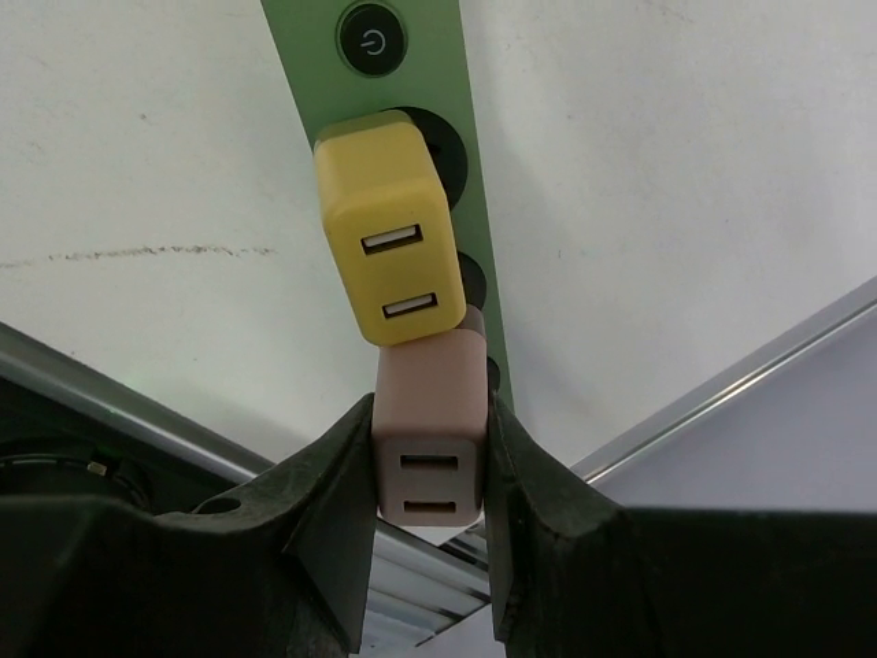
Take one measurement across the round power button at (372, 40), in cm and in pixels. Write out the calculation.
True size ≈ 1.6 cm
Edges: (340, 40), (404, 40)
Size in pixels = 404 − 340 = 64 px
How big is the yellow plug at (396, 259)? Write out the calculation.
True size ≈ 5.6 cm
Edges: (360, 118), (417, 338)
Size in pixels = √((417 − 360)² + (338 − 118)²) = 227 px
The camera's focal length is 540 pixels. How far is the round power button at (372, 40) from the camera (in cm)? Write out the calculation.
Distance = focal length × true size / size in pixels = 540 × 1.6 / 64 = 13.5 cm
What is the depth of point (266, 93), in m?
0.159
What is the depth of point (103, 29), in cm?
14.0
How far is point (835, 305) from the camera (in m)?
0.292
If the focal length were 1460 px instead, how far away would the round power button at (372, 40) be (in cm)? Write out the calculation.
Distance = focal length × true size / size in pixels = 1460 × 1.6 / 64 = 36.5 cm
